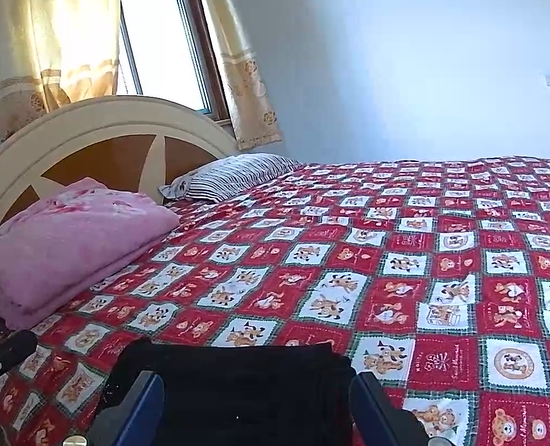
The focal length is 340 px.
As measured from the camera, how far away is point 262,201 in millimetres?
1133

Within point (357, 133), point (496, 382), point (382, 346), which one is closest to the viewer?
point (496, 382)

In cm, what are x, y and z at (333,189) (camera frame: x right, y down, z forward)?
(19.7, -11.6, 112.2)

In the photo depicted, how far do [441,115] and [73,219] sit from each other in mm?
2206

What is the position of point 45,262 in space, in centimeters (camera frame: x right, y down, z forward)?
(-51.6, 6.7, 63.2)

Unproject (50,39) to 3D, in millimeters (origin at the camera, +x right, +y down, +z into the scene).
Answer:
(-854, -793, 977)

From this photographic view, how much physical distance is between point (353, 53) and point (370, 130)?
22.94 inches

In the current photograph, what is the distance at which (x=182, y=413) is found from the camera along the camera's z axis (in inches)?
12.09

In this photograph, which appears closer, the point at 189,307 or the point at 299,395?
the point at 299,395

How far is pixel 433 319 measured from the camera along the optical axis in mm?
410

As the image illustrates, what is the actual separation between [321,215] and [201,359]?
1.839 ft

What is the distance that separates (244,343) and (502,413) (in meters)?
0.334

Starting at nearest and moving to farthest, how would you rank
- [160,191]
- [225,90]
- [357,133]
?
[160,191]
[225,90]
[357,133]

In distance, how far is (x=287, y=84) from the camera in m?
2.436

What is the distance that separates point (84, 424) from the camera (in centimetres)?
32.5

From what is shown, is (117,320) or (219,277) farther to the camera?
(219,277)

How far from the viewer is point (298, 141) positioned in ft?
8.437

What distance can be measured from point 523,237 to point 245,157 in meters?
1.256

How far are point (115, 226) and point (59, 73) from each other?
79.5cm

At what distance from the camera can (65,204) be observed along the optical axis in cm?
83.1

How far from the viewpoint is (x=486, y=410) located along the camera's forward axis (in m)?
0.245

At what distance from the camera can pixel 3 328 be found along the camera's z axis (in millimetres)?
611

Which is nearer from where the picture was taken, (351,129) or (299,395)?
(299,395)
